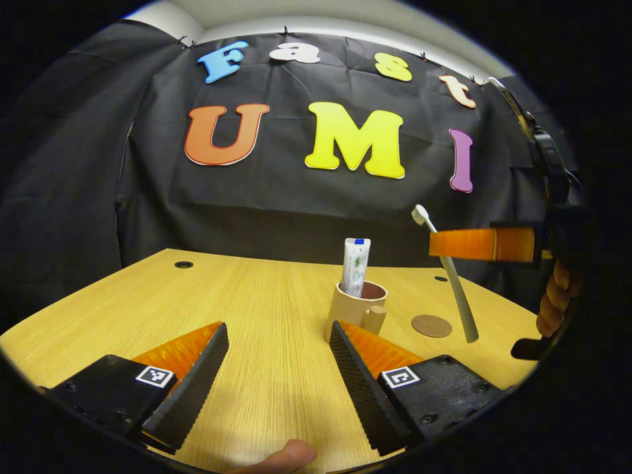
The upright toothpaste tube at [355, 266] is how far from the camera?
274mm.

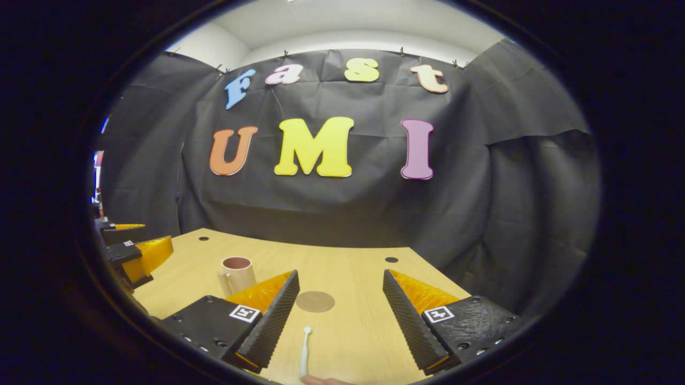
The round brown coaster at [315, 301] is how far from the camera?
344mm.

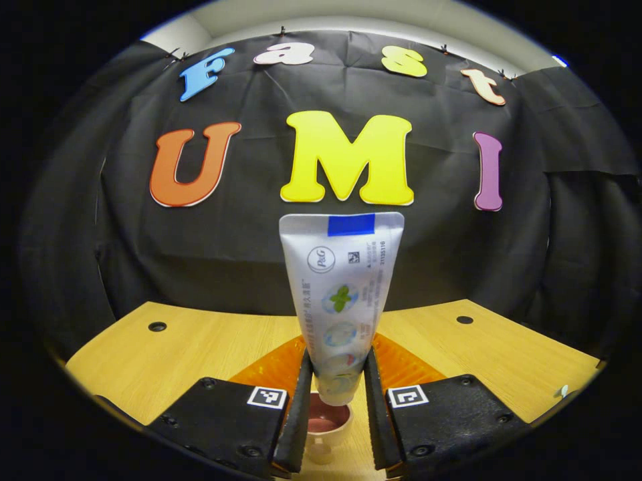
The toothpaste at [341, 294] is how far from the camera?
78mm.

